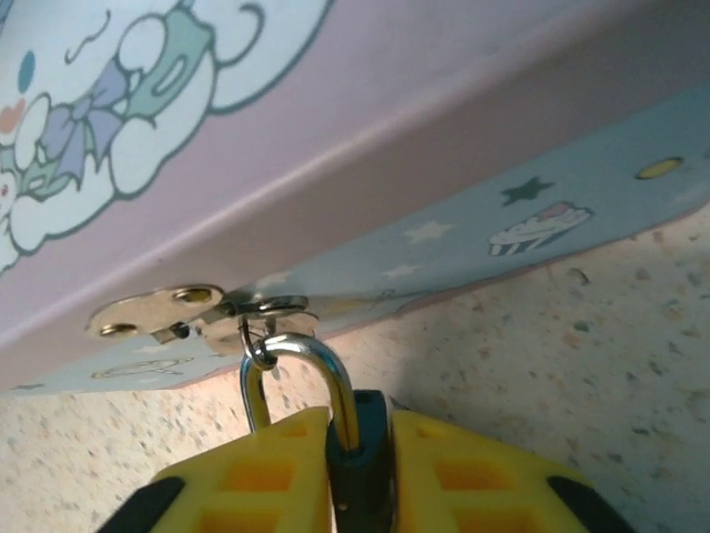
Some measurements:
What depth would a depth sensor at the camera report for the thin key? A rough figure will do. No thin key visible.
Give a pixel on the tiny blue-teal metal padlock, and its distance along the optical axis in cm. (357, 450), 8 centimeters
